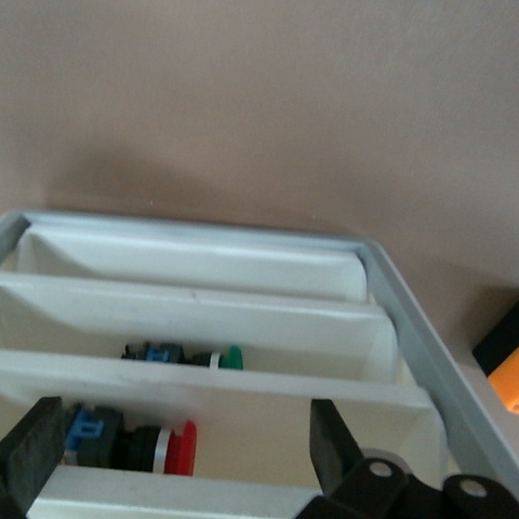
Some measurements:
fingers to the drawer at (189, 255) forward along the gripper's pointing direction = 16.0 cm.
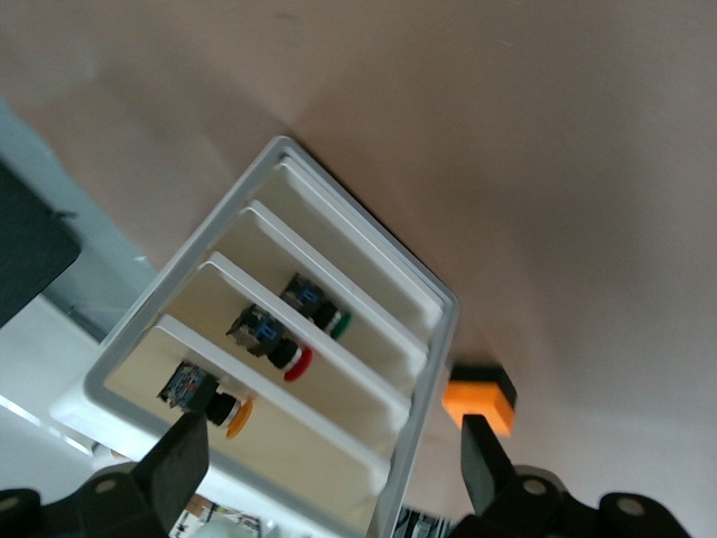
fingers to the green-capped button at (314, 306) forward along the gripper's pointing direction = 29.5 cm.
